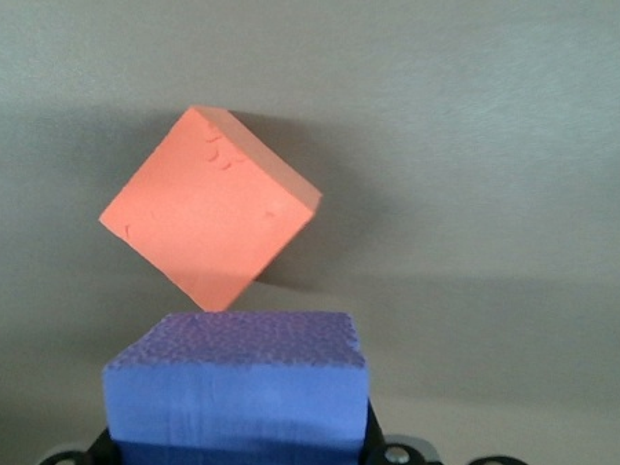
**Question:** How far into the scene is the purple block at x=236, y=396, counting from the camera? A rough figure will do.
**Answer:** The distance between the camera and the purple block at x=236, y=396 comes out to 118 mm.

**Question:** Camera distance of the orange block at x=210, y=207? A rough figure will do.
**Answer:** The distance between the lens and the orange block at x=210, y=207 is 203 mm.

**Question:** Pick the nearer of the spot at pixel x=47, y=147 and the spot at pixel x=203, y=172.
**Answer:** Between the spot at pixel x=47, y=147 and the spot at pixel x=203, y=172, the one that comes first in depth is the spot at pixel x=203, y=172.

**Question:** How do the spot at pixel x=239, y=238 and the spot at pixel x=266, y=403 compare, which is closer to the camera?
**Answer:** Of the spot at pixel x=239, y=238 and the spot at pixel x=266, y=403, the camera is closer to the spot at pixel x=266, y=403.

